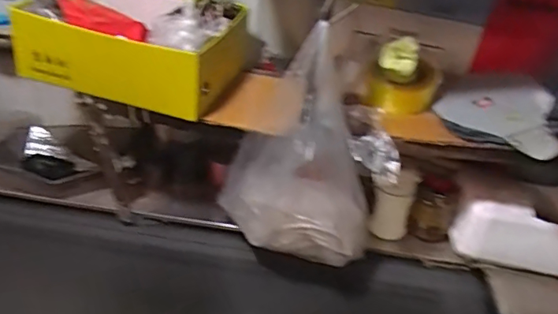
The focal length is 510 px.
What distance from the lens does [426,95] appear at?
0.92 metres

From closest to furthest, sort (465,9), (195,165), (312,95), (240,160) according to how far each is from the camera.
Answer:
1. (312,95)
2. (240,160)
3. (465,9)
4. (195,165)

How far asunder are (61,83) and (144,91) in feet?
0.50

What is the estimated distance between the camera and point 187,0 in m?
0.94

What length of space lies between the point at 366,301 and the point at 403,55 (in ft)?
1.36

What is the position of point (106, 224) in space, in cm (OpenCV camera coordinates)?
(-34.6, 13.5, 101.6)

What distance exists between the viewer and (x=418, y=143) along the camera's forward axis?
831 mm

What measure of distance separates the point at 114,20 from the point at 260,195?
1.403 ft

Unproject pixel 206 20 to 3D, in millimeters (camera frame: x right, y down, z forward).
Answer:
(-135, -252, 942)

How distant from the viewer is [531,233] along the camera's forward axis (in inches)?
36.55

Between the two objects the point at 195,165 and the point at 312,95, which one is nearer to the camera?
the point at 312,95

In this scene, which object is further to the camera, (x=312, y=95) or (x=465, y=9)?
(x=465, y=9)

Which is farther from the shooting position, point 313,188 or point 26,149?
point 26,149

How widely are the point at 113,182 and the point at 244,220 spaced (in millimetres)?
368

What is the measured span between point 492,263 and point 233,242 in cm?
49.3

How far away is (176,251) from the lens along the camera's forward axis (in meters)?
0.95

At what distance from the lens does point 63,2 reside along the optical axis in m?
0.85

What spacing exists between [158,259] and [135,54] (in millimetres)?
372

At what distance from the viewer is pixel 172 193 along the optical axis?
1124 millimetres

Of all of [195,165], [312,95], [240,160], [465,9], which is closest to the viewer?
[312,95]

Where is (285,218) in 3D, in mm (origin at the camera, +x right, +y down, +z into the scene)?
(11, 101, 828)

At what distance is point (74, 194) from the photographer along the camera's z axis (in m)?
1.06

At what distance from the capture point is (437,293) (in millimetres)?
923
